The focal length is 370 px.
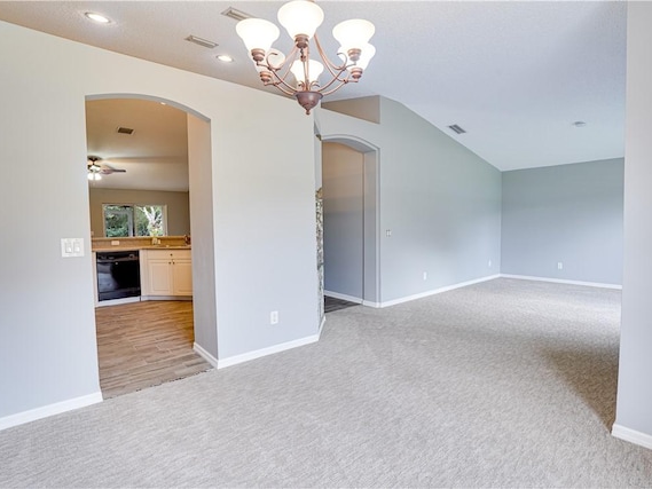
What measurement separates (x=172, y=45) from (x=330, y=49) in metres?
1.37

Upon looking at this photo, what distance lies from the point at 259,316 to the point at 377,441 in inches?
68.1

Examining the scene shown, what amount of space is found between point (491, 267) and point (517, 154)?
2.46 metres

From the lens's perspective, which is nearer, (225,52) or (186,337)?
(225,52)

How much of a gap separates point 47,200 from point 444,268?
225 inches

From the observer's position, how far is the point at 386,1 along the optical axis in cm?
259

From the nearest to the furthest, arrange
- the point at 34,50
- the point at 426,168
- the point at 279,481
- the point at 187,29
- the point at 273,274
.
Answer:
the point at 279,481 < the point at 34,50 < the point at 187,29 < the point at 273,274 < the point at 426,168

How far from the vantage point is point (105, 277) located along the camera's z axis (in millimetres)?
5687

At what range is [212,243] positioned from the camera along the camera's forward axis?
3.22m

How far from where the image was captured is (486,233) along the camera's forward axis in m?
7.70

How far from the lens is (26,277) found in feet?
7.97

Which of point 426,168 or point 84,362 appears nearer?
point 84,362

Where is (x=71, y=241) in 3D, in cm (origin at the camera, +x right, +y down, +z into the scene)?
(-175, -2, 257)

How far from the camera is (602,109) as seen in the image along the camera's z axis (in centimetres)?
464

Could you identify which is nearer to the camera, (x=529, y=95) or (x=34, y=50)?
(x=34, y=50)

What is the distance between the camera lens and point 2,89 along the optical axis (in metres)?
2.30

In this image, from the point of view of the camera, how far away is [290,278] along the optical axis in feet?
12.2

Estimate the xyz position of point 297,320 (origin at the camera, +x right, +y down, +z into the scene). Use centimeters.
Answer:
(-29, 78, 379)

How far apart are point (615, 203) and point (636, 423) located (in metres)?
6.00

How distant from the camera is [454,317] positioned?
15.7 ft

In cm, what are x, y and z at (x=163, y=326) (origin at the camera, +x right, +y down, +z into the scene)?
(-200, 102, 457)

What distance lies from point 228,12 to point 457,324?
398cm

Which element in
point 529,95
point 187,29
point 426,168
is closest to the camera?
point 187,29
